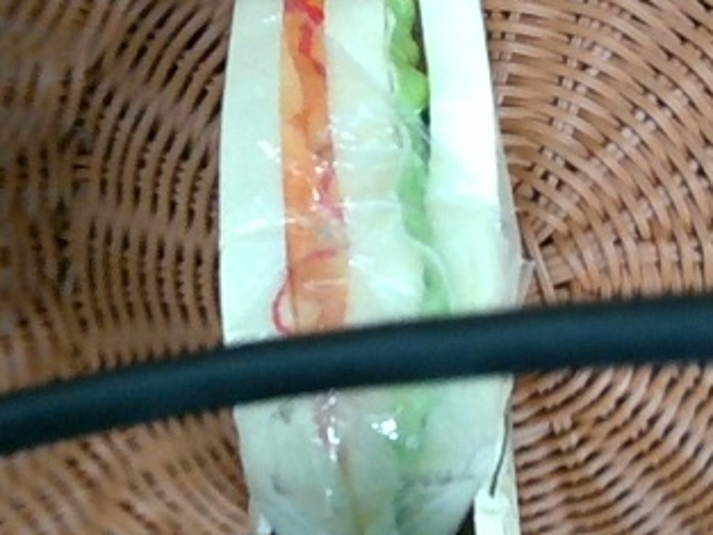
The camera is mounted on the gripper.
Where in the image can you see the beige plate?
I don't see any beige plate in this image.

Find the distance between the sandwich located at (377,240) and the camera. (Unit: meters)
about 0.138 m

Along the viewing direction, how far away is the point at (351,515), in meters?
about 0.126 m

